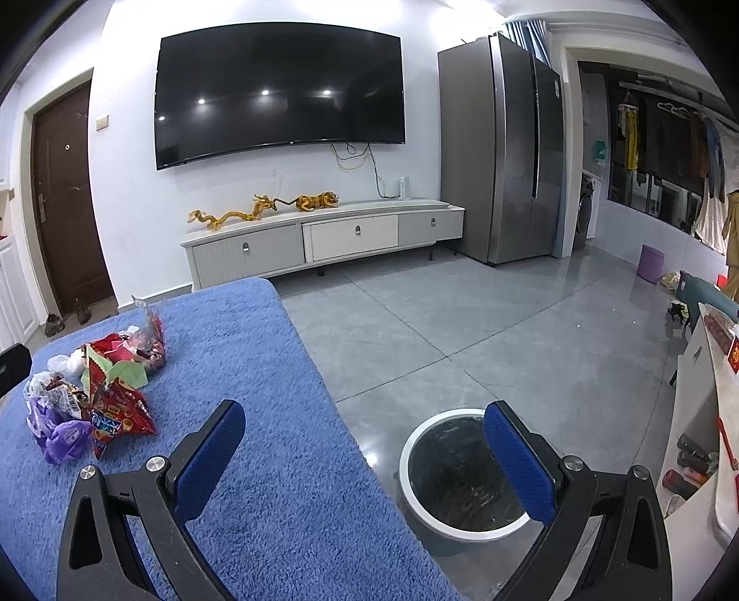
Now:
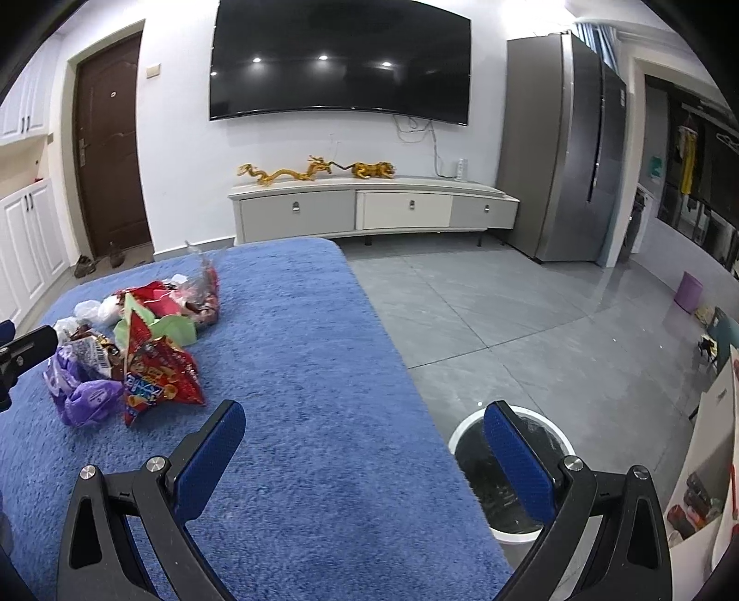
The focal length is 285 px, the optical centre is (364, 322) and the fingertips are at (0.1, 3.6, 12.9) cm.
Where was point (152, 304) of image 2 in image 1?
[111, 354]
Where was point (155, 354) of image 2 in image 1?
[111, 393]
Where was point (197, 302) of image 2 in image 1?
[146, 349]
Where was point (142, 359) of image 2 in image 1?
[102, 398]
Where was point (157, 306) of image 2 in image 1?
[115, 355]
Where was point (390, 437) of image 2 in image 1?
[304, 446]
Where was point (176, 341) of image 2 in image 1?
[128, 382]
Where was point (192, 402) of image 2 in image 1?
[146, 432]
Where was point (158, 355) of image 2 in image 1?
[114, 394]
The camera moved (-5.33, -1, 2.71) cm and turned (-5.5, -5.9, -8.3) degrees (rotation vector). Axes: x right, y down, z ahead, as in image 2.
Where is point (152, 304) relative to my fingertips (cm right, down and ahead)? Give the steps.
In image 1: (111, 354)
Lens distortion: too large to triangulate
Depth ≈ 24.3 cm
Right of the camera ≈ -22.9 cm
Down from the camera ≈ -1.9 cm
Offset = (right, down, depth) - fingertips = (-22.9, -1.9, 24.3) - (0.1, 3.6, 12.9) = (-23.0, -5.5, 11.4) cm
If I closed now, would that point be between the fingertips? no
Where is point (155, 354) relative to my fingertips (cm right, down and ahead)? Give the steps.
In image 1: (111, 393)
Lens distortion: too large to triangulate
Depth ≈ 16.2 cm
Right of the camera ≈ -15.0 cm
Down from the camera ≈ 2.3 cm
Offset = (right, down, depth) - fingertips = (-15.0, 2.3, 16.2) - (0.1, 3.6, 12.9) = (-15.1, -1.3, 3.3) cm
If I closed now, would that point be between the fingertips? no
